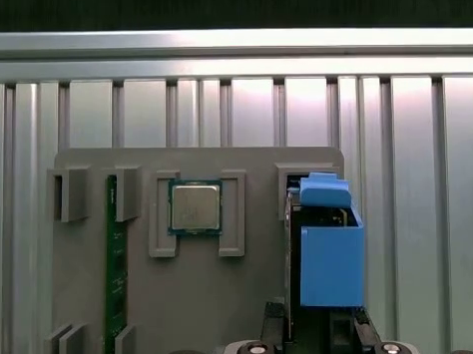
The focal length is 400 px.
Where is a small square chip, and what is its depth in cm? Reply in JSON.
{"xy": [196, 199], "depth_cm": 27.0}
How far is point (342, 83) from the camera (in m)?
0.298
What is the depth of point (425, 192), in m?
0.296
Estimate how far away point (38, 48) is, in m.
0.287
